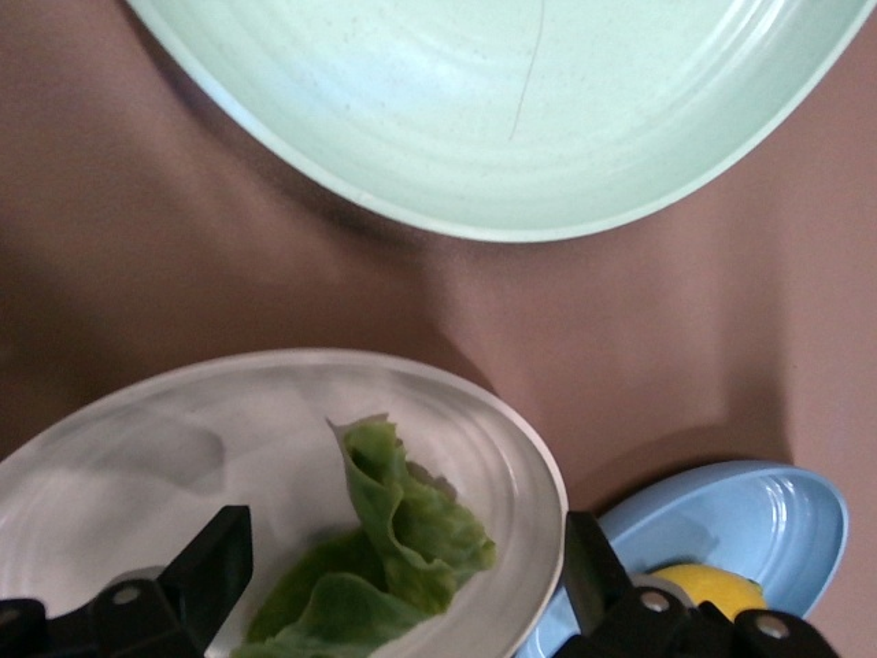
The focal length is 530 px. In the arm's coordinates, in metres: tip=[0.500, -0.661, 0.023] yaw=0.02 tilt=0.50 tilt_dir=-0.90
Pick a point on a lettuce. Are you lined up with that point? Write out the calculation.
Lettuce: at (398, 535)
Where the gripper would land: (401, 513)
Gap right in the picture ~ -0.001 m
Gap up in the picture ~ -0.011 m
Picture right, in the arm's axes = (cos(yaw), sin(yaw)) = (cos(0.02), sin(0.02)) = (1.000, 0.020)
Picture up, in the arm's axes = (-sin(yaw), cos(yaw)) = (-0.020, 1.000)
Move = gap right * picture right + gap up * picture up = -0.001 * (1.000, 0.020) + (-0.011) * (-0.020, 1.000) = (-0.001, -0.011) m
Target = tip + move = (0.500, -0.661) + (-0.001, -0.011) = (0.499, -0.672) m
Length of the move = sqrt((-0.001)**2 + (-0.011)**2) = 0.011 m
Lined up (within 0.02 m)? 0.011 < 0.02, so yes
